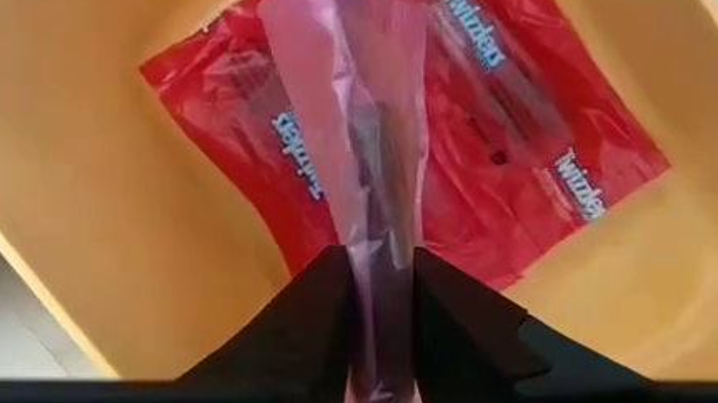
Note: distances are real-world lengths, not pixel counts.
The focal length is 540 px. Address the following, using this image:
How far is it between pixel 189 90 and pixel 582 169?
0.11 m

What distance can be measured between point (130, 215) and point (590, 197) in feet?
0.41

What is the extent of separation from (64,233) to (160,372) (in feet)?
0.11

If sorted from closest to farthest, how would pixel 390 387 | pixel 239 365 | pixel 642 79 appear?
pixel 239 365, pixel 390 387, pixel 642 79

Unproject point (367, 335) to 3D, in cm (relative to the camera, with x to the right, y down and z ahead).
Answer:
(0.1, 2.2, 9.1)

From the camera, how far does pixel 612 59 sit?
0.15 metres

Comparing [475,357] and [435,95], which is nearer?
[475,357]

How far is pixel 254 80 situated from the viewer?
14.6 centimetres

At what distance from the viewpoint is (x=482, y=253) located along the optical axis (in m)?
0.16

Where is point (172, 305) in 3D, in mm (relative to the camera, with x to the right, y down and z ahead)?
(-44, 24, 125)

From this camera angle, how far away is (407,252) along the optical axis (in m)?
0.10

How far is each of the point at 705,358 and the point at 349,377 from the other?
13.0 cm

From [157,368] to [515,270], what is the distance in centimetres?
10.3

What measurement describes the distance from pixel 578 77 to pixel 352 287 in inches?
3.91

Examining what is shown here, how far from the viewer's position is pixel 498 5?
148 mm

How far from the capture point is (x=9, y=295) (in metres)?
0.19

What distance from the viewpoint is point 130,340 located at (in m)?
0.11

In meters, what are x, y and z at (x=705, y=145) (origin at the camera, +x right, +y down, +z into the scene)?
(0.089, -0.014, 0.141)

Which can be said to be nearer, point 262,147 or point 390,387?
point 390,387

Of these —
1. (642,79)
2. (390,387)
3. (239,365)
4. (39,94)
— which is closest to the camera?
(239,365)

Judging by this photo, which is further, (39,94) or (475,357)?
(39,94)

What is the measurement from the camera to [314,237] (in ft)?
0.50

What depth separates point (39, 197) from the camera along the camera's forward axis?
4.24 inches
